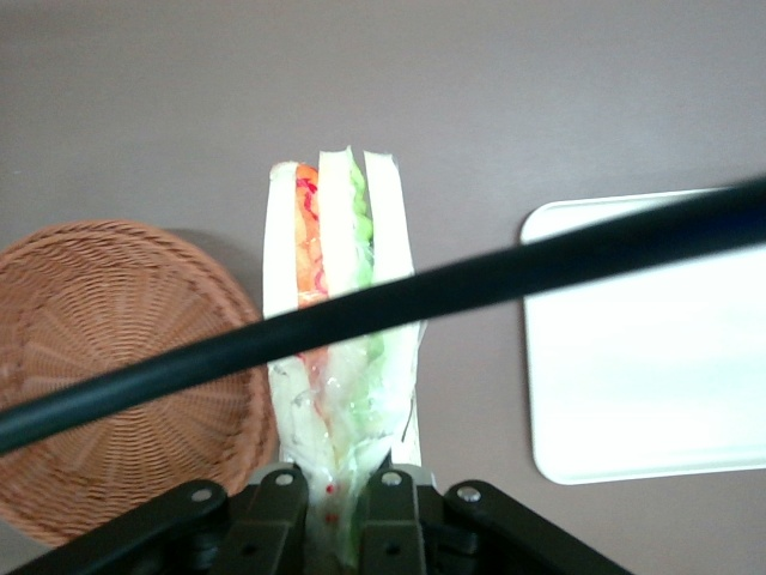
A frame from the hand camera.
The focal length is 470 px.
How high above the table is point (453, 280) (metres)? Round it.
0.36 m
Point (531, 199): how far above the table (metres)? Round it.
0.00 m
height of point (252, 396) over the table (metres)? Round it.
0.02 m
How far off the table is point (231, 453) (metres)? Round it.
0.02 m
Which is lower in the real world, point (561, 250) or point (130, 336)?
point (130, 336)
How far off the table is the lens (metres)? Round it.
0.43 m
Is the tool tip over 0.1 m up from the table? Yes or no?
yes
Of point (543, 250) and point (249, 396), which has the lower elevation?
point (249, 396)
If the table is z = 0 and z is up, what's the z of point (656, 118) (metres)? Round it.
0.00 m
